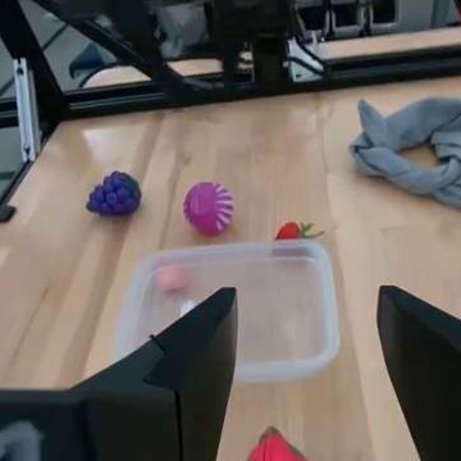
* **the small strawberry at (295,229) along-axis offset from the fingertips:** 0.296 m
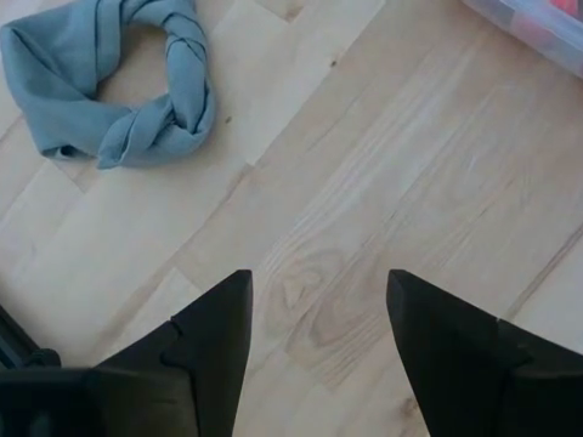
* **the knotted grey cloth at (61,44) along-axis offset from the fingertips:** 0.215 m
